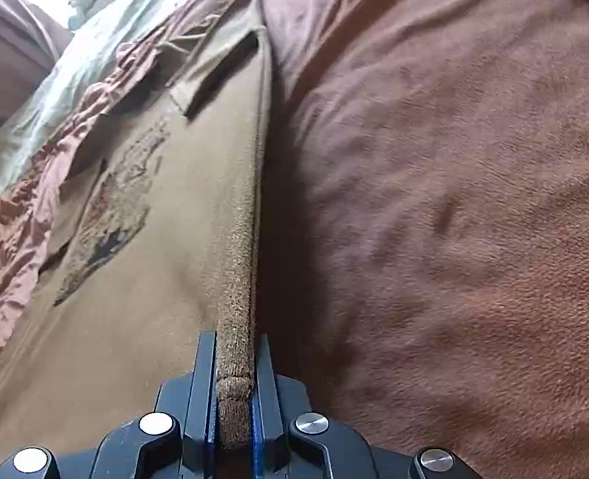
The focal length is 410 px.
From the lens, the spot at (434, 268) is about 17 cm away.
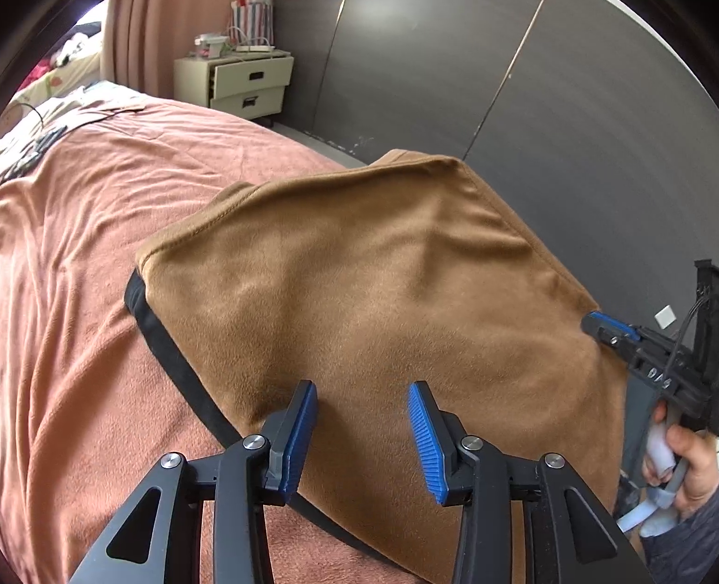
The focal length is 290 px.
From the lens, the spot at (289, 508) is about 11 cm away.
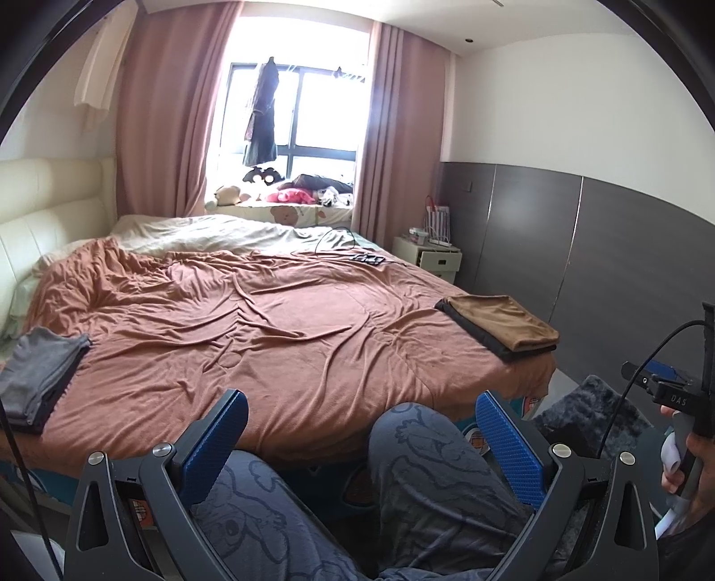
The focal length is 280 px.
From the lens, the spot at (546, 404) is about 105 cm away.
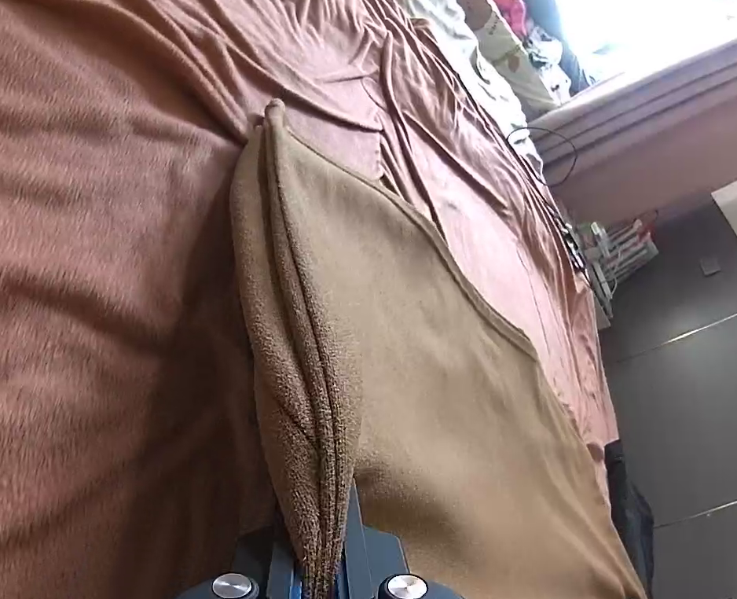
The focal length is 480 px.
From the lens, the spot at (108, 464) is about 13 cm away.
